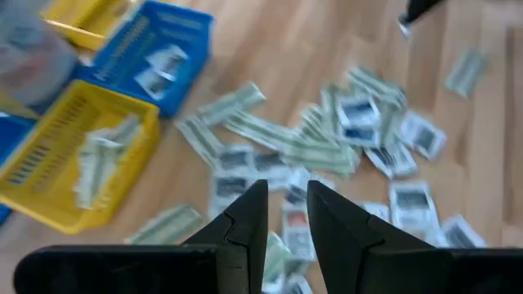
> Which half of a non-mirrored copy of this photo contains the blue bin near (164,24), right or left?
left
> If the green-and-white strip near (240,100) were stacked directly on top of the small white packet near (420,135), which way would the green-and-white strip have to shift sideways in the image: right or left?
right
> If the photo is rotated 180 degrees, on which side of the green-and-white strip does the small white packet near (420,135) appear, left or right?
left
